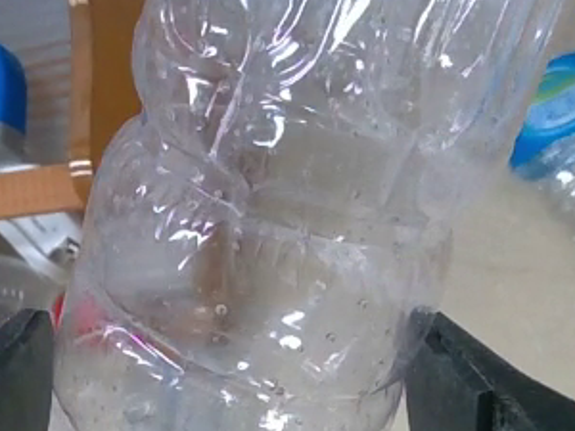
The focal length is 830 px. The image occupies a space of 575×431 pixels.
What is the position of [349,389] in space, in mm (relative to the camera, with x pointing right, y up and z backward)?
(10, -28, -133)

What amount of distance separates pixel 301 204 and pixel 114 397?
0.142ft

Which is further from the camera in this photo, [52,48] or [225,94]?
[52,48]

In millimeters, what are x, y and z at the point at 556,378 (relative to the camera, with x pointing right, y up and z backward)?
(136, -83, -427)

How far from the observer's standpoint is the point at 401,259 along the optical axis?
0.135 metres

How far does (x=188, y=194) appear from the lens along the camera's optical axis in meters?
0.131

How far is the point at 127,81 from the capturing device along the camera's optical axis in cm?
36.5

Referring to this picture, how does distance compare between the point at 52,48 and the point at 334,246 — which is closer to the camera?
the point at 334,246

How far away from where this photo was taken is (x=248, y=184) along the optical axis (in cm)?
13.1

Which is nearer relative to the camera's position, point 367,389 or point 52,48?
point 367,389

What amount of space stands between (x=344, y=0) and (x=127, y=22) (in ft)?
0.864

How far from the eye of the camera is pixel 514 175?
0.459 meters

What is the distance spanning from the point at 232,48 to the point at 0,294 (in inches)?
14.58

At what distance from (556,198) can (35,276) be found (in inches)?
11.53

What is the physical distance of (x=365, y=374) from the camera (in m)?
0.134

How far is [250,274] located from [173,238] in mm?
13

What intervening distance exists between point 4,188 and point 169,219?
0.805 ft

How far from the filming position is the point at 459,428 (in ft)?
0.367

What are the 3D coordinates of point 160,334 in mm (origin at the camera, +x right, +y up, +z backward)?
(-20, -19, -129)

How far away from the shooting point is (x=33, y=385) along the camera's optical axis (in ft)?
0.410

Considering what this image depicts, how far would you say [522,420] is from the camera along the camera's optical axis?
0.094 meters
